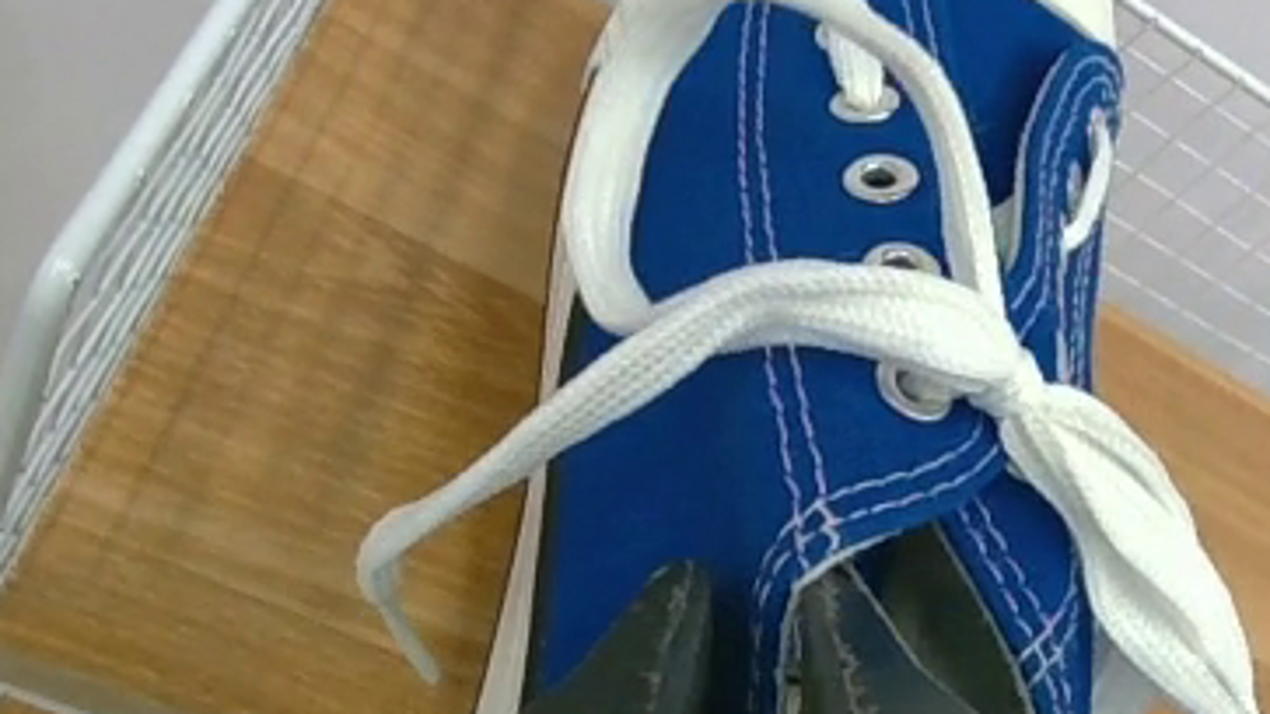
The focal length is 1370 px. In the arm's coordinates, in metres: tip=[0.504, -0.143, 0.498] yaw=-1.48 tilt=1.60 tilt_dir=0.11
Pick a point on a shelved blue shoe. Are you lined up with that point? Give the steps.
Shelved blue shoe: at (816, 278)
Spot straight below the gripper: (754, 594)
Gap right in the picture ≈ -0.007 m (measured in the arm's xy plane; from this camera angle, the point appears right of the landing spot)
Gap up in the picture ≈ 0.026 m
Picture right, in the arm's axes = (cos(yaw), sin(yaw)) = (cos(-1.48), sin(-1.48)) = (0.091, -0.996)
Picture up, in the arm's axes = (-sin(yaw), cos(yaw)) = (0.996, 0.091)
Move = gap right × picture right + gap up × picture up = -0.007 × (0.091, -0.996) + 0.026 × (0.996, 0.091) = (0.025, 0.009) m
New position = tip + move = (0.504, -0.143) + (0.025, 0.009) = (0.529, -0.134) m
Distance to move = √(0.025² + 0.009²) = 0.027 m
Lined up (within 0.02 m)? 0.027 ≥ 0.02, so no
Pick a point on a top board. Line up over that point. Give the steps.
Top board: at (243, 421)
Spot straight below the gripper: (754, 594)
Gap right in the picture ≈ -0.050 m
Gap up in the picture ≈ 0.045 m
Picture right, in the arm's axes = (cos(yaw), sin(yaw)) = (cos(-1.48), sin(-1.48)) = (0.091, -0.996)
Picture up, in the arm's axes = (-sin(yaw), cos(yaw)) = (0.996, 0.091)
Move = gap right × picture right + gap up × picture up = -0.050 × (0.091, -0.996) + 0.045 × (0.996, 0.091) = (0.040, 0.054) m
New position = tip + move = (0.504, -0.143) + (0.040, 0.054) = (0.544, -0.089) m
Distance to move = √(0.040² + 0.054²) = 0.067 m
Lined up before moving (within 0.02 m)? 0.067 ≥ 0.02, so no
